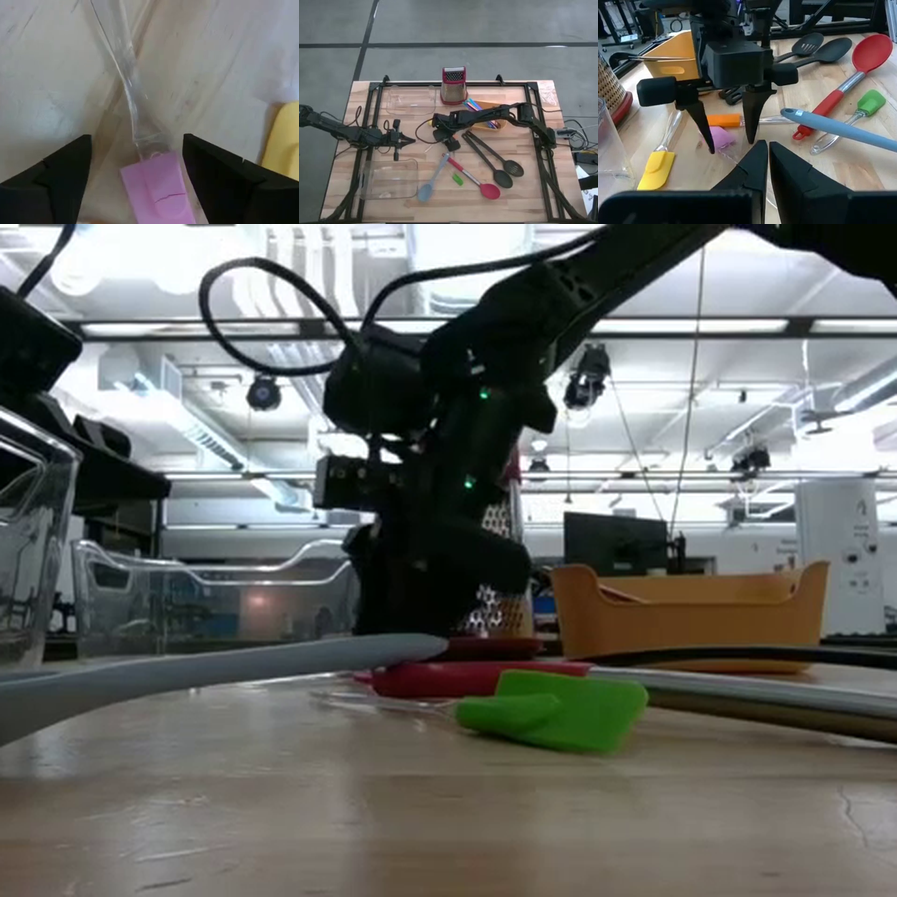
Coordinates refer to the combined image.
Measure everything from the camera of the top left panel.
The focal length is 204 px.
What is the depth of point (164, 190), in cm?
11.4
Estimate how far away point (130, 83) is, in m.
0.12
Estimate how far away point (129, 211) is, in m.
0.12
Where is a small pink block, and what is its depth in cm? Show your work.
Position in the image: (158, 187)
Endpoints: (130, 201), (184, 186)
Apparent size = sqrt((184 - 130)^2 + (201 - 186)^2) = 56 px
Real size: about 3.2 cm
Distance from the camera = focal length * real size / apparent size = 204 * 3.2 / 56 = 11.7 cm
